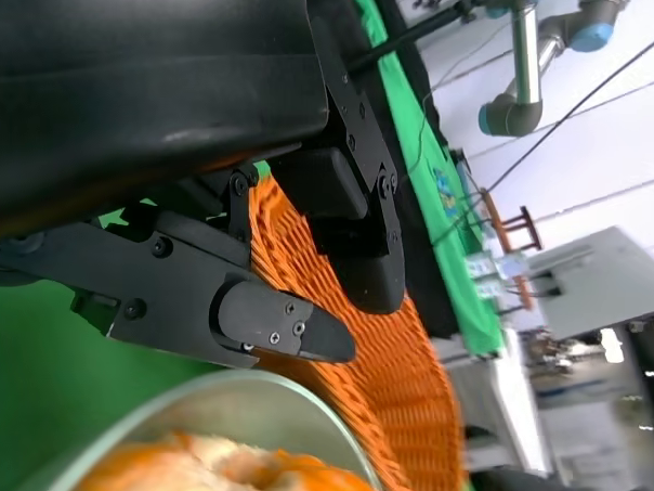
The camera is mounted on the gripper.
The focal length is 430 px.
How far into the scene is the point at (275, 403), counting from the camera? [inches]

It's about 6.7 inches away.

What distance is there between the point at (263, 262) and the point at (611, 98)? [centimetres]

roughly 202.6 centimetres

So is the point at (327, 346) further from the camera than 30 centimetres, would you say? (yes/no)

no

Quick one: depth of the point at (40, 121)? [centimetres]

That's 6.2 centimetres.

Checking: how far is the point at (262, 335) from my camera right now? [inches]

I'd estimate 4.9 inches.

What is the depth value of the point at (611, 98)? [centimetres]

Close to 170.3 centimetres.

